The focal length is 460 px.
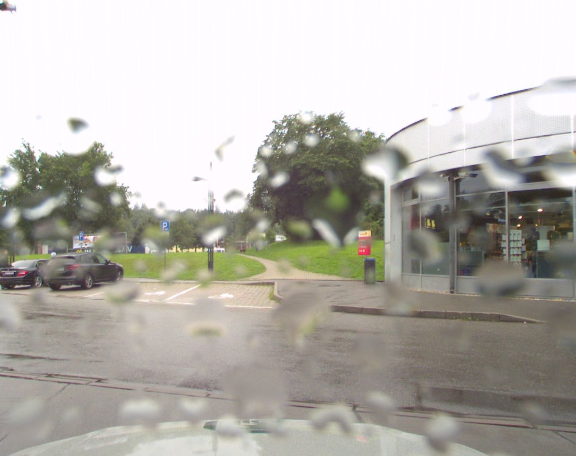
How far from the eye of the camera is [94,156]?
52.0 m

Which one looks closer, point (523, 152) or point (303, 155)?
point (523, 152)

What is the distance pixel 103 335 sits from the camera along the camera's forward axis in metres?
8.02

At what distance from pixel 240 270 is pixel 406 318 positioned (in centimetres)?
1557

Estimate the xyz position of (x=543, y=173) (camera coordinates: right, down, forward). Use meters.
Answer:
(7.63, -1.60, 15.02)

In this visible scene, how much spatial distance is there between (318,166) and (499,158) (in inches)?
1128

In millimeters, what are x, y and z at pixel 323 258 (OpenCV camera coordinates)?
(2106, 1919, 29486)

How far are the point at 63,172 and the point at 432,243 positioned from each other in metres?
42.0

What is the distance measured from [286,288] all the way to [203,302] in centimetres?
348

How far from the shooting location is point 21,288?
20787mm

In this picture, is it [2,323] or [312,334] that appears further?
[2,323]

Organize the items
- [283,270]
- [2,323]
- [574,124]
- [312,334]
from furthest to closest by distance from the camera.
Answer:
[283,270] > [574,124] > [2,323] > [312,334]

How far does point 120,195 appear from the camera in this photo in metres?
53.2

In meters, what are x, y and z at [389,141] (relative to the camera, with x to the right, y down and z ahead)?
(3.68, -3.15, 17.78)

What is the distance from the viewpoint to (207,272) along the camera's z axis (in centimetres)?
2532

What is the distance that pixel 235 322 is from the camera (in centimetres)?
962

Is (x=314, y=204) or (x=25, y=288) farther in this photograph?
(x=314, y=204)

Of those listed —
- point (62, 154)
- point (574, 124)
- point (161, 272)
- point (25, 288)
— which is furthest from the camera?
point (62, 154)

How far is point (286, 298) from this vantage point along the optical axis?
13.0 m

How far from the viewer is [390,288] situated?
15.8 m

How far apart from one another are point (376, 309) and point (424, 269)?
561 cm

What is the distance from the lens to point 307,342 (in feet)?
24.6

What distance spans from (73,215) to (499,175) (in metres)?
50.7
